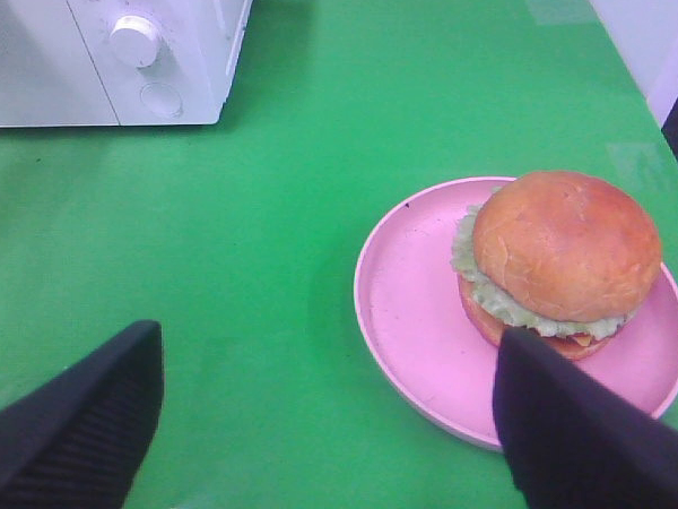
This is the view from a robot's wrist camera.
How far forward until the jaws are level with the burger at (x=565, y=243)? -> 16.8 cm
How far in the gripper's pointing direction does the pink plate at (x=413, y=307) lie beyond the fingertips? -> 23.6 cm
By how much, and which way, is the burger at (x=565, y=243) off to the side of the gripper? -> 12.4 cm right
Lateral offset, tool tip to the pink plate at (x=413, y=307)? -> 5.9 cm right
